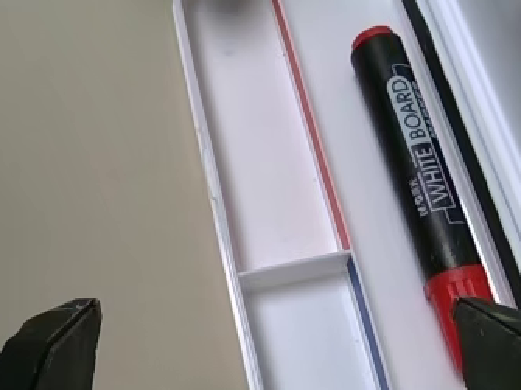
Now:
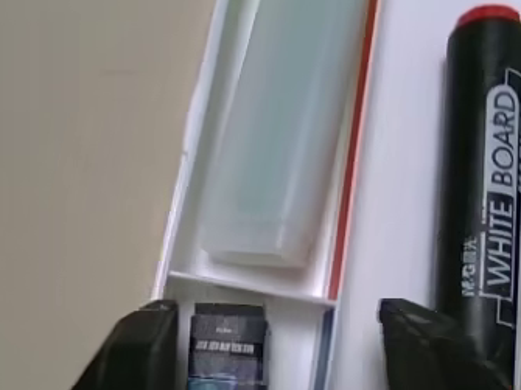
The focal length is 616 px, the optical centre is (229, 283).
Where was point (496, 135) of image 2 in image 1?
[402, 109]
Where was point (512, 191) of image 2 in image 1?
[427, 139]
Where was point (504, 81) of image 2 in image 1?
[394, 73]
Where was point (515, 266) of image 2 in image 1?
[449, 184]
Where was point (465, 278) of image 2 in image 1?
[419, 205]
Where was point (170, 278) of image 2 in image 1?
[240, 278]
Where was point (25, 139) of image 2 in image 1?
[100, 234]
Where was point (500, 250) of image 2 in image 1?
[433, 179]
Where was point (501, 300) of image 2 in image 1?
[447, 209]
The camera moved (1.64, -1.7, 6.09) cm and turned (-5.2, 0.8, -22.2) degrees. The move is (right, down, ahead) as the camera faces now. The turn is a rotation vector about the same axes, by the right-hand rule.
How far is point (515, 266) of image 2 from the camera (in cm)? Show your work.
Same point in image 1: (449, 184)
Lens distortion: small
Corrected for the turn = (449, 184) rotated by (5.2, -0.8, 22.2) degrees = (474, 218)
Shift in y = 218 - 266 = -48 px
Pixels from centre = 218 - 283 = -65 px
Depth = (focal length · move down - pixels from centre · move ahead) / shift = (616 · (-1.7) - (-65) · 6.09) / (-48) = (-1047.2 - (-395.85)) / (-48) = -651.35 / (-48) = 13.6 cm
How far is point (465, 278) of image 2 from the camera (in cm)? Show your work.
Same point in image 1: (419, 205)
Lens distortion: small
Corrected for the turn = (419, 205) rotated by (5.2, -0.8, 22.2) degrees = (438, 226)
Shift in y = 226 - 278 = -52 px
Pixels from centre = 226 - 283 = -57 px
Depth = (focal length · move down - pixels from centre · move ahead) / shift = (616 · (-1.7) - (-57) · 6.09) / (-52) = (-1047.2 - (-347.13)) / (-52) = -700.07 / (-52) = 13.5 cm
